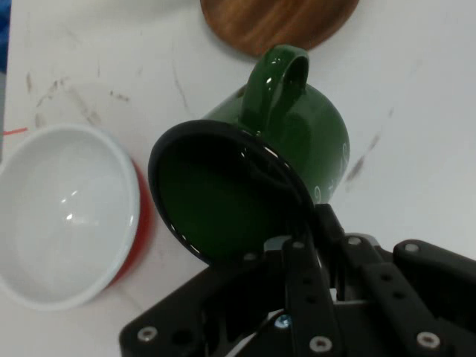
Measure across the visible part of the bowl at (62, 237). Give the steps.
Physical span ≈ 14.1 cm
Opposite edges: (70, 124), (70, 308)
Apparent span = 308 - 124 = 184 px
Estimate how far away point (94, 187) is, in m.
0.40
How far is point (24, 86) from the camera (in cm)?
47.8
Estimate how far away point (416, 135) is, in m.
0.33
